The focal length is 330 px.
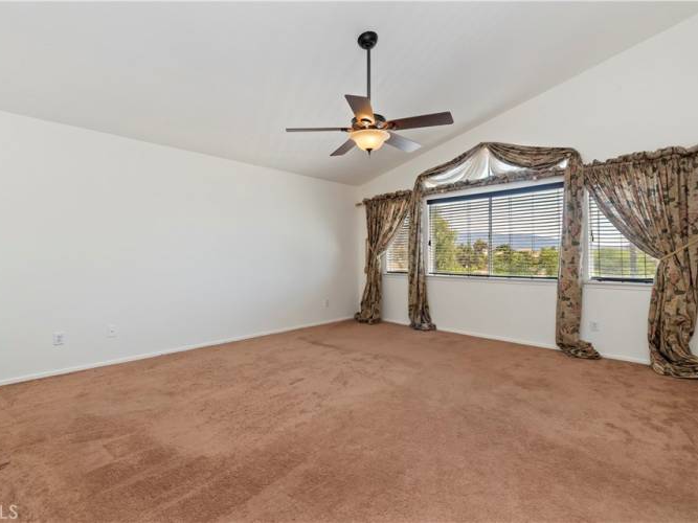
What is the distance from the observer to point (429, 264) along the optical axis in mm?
5329

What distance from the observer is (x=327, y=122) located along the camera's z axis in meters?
3.78

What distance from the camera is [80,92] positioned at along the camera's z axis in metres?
2.90

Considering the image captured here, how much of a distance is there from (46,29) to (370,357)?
3790 mm

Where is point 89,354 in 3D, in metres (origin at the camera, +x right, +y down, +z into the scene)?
(-2.70, 0.97, 3.51)

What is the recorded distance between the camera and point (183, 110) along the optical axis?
3301 mm

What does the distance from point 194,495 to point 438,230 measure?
452 cm

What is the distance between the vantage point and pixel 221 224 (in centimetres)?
449

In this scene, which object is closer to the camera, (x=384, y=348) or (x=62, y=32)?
(x=62, y=32)

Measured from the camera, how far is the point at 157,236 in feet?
13.0

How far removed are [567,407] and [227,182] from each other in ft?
14.6

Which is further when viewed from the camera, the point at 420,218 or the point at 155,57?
the point at 420,218

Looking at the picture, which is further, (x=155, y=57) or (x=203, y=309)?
(x=203, y=309)

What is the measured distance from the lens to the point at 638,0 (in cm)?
279

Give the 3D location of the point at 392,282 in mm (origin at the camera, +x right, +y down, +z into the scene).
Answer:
(771, 376, 5809)

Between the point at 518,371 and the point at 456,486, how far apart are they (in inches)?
77.1

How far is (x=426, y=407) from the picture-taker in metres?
2.51

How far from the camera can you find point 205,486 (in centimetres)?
168

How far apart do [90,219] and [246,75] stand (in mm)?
2239

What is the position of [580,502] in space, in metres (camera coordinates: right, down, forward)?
(1.06, 1.10, 1.51)

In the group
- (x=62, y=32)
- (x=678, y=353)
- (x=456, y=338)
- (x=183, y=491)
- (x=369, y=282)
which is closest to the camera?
(x=183, y=491)

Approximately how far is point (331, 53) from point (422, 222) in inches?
119

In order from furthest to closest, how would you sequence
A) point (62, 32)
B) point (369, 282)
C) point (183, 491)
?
point (369, 282) > point (62, 32) > point (183, 491)
